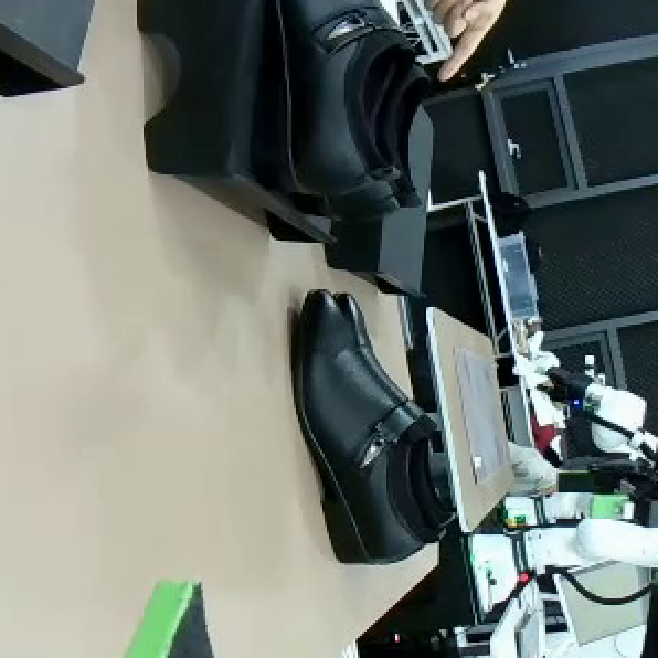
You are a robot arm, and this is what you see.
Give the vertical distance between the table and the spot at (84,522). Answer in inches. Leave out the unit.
0.0

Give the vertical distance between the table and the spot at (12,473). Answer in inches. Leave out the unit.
0.0

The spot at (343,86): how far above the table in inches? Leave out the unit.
5.6

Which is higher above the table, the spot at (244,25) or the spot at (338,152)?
spot at (338,152)

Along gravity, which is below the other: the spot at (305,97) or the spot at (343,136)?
spot at (305,97)

